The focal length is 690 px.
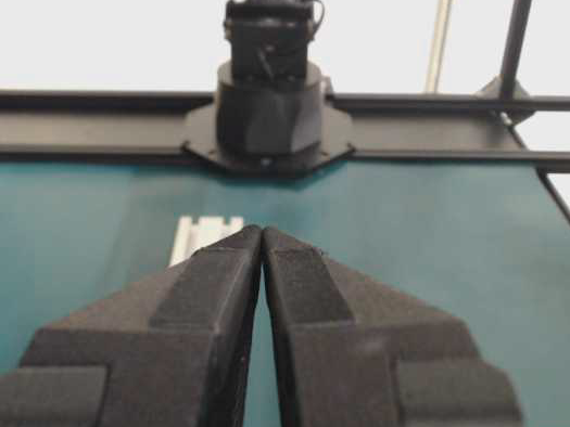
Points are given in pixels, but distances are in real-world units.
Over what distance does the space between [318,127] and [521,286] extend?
0.950 feet

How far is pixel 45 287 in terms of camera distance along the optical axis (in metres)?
0.573

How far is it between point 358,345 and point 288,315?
1.4 centimetres

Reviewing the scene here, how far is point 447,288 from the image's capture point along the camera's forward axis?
58.4 cm

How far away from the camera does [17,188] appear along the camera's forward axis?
28.11 inches

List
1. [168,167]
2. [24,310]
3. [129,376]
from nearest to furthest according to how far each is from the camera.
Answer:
[129,376], [24,310], [168,167]

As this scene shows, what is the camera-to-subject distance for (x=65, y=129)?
838 millimetres

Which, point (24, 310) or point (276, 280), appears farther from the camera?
point (24, 310)

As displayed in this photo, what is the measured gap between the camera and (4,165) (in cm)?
75.8

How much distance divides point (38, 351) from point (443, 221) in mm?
612

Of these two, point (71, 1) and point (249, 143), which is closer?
point (249, 143)

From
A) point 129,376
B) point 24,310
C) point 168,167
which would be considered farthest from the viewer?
point 168,167

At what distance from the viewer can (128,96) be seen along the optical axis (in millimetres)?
887

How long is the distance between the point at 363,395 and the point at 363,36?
40.58 inches

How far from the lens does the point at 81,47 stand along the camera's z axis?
1.050 meters

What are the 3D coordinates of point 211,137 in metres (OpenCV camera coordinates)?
(-0.084, -0.087, 0.786)

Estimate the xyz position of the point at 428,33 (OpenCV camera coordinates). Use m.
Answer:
(0.221, -0.279, 1.065)

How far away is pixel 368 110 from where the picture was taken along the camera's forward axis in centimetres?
89.8

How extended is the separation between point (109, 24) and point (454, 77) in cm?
54.4

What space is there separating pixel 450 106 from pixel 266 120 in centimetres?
29.4

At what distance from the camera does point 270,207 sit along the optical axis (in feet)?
2.268

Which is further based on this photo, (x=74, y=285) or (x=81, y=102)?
(x=81, y=102)

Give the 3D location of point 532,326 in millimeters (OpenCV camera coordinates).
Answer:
(196, 90, 546)
